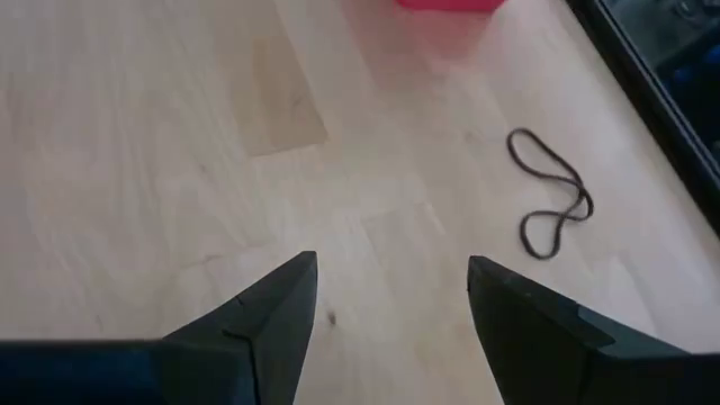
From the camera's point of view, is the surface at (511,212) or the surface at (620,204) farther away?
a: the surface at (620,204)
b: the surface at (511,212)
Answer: a: the surface at (620,204)
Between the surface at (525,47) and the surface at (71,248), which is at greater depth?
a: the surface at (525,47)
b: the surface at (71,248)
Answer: a: the surface at (525,47)
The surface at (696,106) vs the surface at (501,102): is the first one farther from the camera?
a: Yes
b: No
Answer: a: Yes
